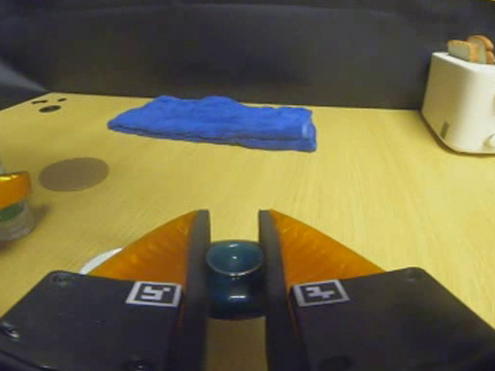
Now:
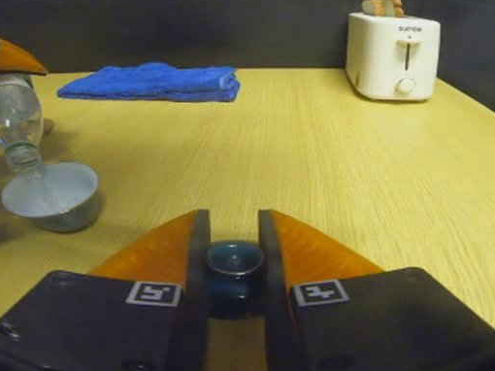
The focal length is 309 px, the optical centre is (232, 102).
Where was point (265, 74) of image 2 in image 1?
[339, 116]
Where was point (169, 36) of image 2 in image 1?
[238, 66]
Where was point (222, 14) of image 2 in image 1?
[301, 45]
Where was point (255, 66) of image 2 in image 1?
[325, 105]
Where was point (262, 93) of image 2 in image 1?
[341, 141]
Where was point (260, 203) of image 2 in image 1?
hidden
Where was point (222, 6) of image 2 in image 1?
[302, 37]
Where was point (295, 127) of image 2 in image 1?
[391, 192]
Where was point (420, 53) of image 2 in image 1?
out of view
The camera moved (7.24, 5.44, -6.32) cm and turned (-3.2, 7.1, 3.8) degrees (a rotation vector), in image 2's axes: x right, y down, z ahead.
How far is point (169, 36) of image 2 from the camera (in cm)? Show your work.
Match in image 1: (238, 66)
Lens distortion: too large to triangulate
Depth ≈ 67.6 cm
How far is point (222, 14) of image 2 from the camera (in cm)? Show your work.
Match in image 1: (301, 45)
Lens distortion: too large to triangulate
Depth ≈ 64.7 cm
